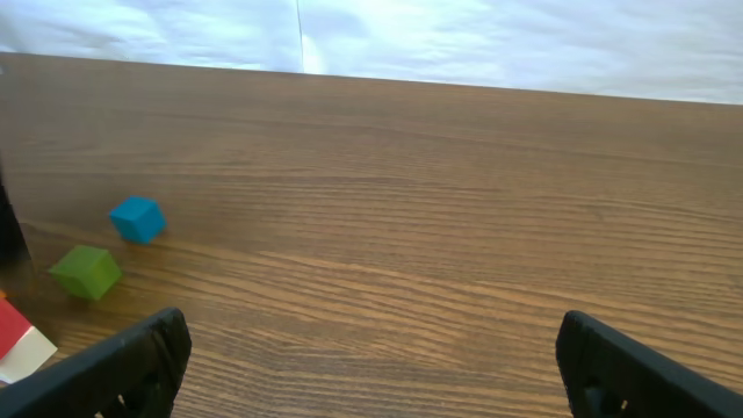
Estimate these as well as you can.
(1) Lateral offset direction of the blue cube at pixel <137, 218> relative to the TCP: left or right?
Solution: left
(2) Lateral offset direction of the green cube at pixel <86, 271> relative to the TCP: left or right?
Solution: left
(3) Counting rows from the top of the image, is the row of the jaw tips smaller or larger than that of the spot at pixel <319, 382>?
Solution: smaller
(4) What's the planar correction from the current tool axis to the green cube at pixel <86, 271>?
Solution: left by 19.8 centimetres / down by 8.5 centimetres
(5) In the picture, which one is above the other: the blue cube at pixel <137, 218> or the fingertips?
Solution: the blue cube at pixel <137, 218>
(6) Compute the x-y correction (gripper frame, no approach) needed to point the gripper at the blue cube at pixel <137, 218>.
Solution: left by 19.0 centimetres / down by 7.4 centimetres
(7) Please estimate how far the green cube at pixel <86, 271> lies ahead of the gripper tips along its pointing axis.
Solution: 13.3 centimetres
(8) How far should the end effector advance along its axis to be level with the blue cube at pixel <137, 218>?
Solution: 18.8 centimetres
